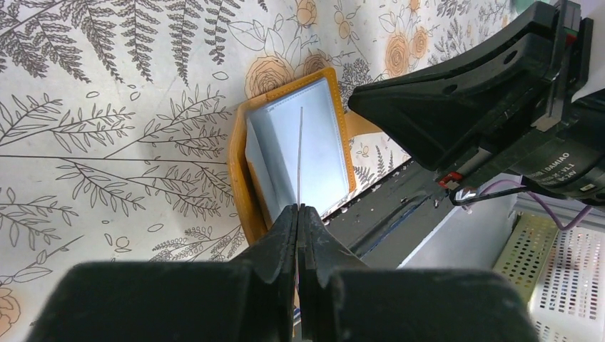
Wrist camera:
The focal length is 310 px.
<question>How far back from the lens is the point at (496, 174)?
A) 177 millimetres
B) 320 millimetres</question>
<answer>A</answer>
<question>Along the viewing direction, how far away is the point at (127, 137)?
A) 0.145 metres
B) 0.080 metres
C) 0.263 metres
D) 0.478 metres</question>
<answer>A</answer>
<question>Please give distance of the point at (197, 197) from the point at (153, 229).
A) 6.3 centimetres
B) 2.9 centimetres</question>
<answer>B</answer>
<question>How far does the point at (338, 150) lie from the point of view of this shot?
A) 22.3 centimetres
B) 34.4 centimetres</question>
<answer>A</answer>
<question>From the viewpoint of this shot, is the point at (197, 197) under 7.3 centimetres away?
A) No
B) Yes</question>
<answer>A</answer>
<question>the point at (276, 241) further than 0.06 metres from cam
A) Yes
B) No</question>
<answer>A</answer>
